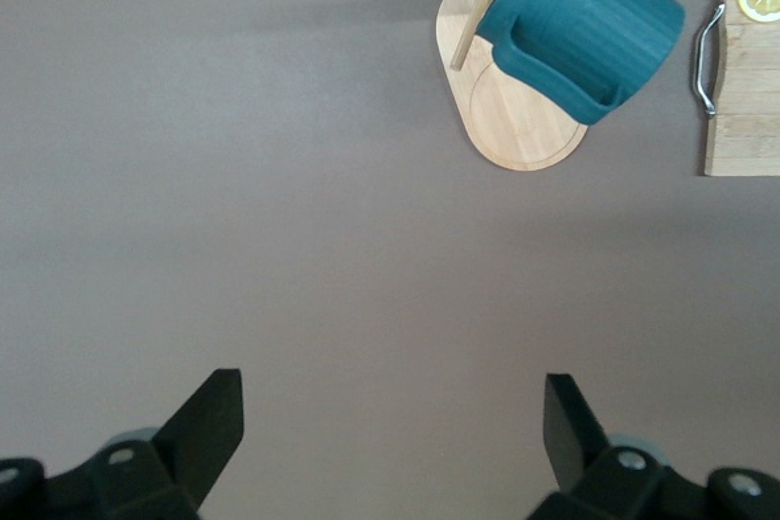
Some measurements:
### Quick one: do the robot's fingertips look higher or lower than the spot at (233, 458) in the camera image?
higher

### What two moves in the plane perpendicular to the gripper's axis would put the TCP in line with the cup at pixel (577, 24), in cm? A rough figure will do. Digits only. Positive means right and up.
(+9, +15)

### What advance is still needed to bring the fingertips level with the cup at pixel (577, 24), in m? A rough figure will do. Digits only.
0.11

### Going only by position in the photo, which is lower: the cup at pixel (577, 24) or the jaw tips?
the jaw tips

